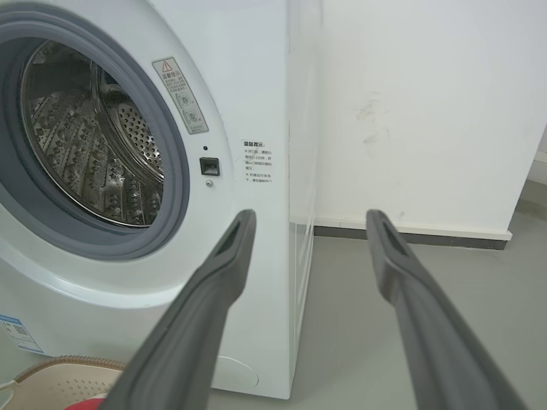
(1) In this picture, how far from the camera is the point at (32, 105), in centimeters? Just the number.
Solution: 49.9
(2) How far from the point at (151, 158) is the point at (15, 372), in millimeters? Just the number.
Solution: 577
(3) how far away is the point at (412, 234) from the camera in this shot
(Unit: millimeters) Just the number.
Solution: 965
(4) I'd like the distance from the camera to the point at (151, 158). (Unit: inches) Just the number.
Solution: 32.9
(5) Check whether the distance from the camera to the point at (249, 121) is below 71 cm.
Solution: yes
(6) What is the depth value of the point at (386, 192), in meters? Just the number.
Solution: 0.933
